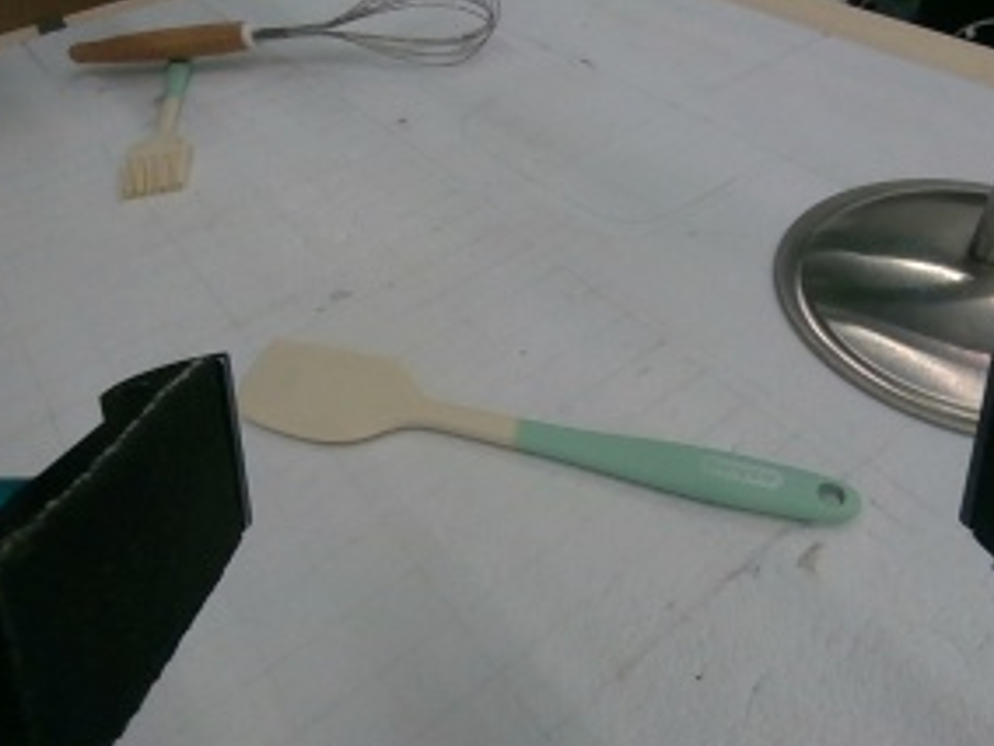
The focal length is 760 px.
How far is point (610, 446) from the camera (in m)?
0.240
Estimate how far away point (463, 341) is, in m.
0.286
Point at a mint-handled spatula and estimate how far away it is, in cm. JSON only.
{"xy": [327, 394], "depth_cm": 27.1}
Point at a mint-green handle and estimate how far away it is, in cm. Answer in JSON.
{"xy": [715, 478], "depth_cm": 22.7}
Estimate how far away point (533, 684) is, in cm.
19.4
